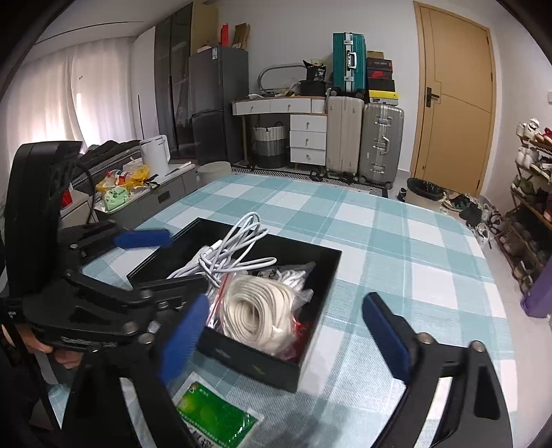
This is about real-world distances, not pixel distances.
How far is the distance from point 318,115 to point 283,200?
5.028 ft

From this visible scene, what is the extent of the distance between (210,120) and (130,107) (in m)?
1.86

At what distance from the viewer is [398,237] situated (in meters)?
0.33

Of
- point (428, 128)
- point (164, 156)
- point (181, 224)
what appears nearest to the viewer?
point (181, 224)

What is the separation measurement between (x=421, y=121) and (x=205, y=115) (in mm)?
2296

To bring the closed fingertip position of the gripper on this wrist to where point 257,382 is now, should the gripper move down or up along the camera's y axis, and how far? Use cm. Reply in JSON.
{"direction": "down", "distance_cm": 9.0}

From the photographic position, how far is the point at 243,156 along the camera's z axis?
228.0 centimetres

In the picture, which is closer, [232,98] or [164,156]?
[164,156]

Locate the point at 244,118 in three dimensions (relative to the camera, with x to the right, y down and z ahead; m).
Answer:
(-0.442, -1.282, 1.961)

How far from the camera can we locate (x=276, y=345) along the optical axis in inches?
4.98

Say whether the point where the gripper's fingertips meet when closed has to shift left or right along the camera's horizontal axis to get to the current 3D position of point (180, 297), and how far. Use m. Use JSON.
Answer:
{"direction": "left", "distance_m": 0.065}

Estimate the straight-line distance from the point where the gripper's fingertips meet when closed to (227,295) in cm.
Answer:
7.0

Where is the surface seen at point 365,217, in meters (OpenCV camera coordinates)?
(0.152, -0.041, 0.388)

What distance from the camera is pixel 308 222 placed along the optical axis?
14.71 inches

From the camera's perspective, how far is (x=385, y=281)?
0.25 meters

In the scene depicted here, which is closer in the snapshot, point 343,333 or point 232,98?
point 343,333

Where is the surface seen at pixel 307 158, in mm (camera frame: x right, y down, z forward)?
(194, -751, 1855)

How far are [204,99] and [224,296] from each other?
245.1 centimetres

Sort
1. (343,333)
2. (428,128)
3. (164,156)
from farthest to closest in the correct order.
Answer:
(428,128)
(164,156)
(343,333)

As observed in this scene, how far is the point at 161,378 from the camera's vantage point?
0.164 ft

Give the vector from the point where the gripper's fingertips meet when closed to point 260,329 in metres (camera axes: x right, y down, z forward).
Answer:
(-0.019, 0.026, 0.007)

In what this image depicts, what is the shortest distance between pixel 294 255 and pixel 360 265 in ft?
0.38

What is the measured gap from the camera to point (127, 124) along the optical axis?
2.28m

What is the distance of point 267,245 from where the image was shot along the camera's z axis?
22.1cm

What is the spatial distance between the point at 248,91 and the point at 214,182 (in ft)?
7.10

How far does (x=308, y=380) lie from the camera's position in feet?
0.51

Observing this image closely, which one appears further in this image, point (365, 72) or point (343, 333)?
point (365, 72)
